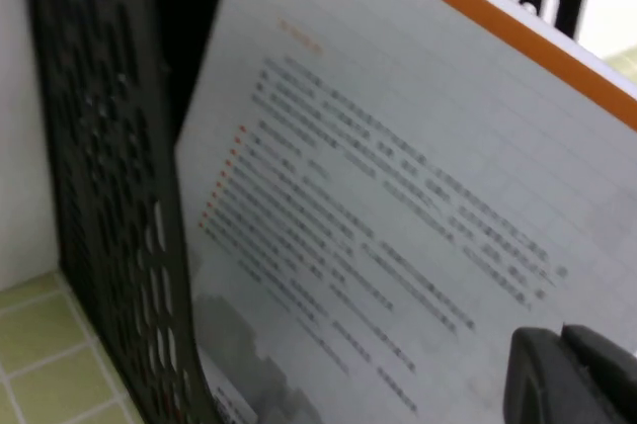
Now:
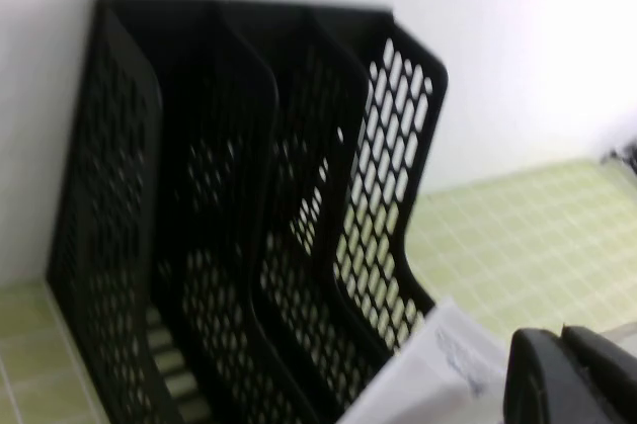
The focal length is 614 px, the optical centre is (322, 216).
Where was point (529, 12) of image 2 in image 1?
out of view
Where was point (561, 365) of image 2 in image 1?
on the gripper
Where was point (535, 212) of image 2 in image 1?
out of view
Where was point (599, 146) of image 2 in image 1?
out of view
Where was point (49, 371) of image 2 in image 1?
[79, 398]
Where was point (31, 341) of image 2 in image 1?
[51, 359]
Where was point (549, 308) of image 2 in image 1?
out of view
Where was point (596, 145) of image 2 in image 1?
out of view
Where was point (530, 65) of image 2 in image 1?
out of view
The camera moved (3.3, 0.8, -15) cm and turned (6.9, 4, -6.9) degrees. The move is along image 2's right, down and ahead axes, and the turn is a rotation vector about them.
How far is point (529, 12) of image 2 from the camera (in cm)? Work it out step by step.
Match in image 1: out of view, so can't triangulate
Depth ≈ 69.0 cm
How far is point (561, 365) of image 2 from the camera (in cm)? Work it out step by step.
Match in image 1: it moves with the camera, so can't triangulate
Depth ≈ 9.6 cm
